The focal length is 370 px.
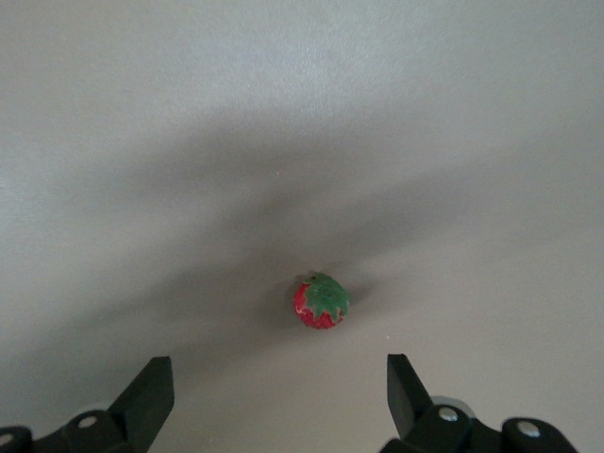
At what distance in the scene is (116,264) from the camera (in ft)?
0.725

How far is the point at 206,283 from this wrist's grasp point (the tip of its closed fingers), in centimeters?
8.6

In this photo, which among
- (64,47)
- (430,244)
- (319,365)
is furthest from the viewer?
(319,365)

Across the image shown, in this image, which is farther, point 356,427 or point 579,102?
point 356,427

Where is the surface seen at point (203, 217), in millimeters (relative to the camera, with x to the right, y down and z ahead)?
(-60, -6, 215)

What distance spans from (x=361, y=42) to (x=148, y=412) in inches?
7.62

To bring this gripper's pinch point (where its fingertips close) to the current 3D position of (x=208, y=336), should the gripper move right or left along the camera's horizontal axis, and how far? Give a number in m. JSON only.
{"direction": "left", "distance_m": 0.052}

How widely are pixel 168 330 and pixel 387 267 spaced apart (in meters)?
0.147

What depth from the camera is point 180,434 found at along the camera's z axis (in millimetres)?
260

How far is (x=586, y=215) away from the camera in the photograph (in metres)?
0.225

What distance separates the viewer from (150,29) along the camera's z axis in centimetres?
18.5

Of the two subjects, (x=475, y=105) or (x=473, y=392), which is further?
(x=473, y=392)

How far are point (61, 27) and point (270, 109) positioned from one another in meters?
0.111

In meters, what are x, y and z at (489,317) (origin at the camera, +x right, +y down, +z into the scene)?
(0.125, 0.061, 0.245)

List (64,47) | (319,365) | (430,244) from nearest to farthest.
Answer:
(64,47) < (430,244) < (319,365)

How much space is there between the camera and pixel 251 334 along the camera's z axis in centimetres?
24.2

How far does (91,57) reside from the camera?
187 mm

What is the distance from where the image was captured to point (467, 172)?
8.45 inches

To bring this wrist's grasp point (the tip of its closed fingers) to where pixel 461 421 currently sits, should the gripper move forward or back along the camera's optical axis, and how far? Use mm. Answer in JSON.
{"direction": "back", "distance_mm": 64}

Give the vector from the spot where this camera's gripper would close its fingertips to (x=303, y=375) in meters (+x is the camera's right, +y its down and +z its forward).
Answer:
(0.010, 0.042, 0.087)

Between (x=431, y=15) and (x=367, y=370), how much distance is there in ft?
0.723

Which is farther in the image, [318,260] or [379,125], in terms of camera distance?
[318,260]

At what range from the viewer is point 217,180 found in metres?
0.210

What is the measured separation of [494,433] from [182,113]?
0.639 feet

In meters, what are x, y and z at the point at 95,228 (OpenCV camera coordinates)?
(-0.123, 0.001, 0.214)

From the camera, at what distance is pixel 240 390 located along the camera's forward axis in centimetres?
25.2
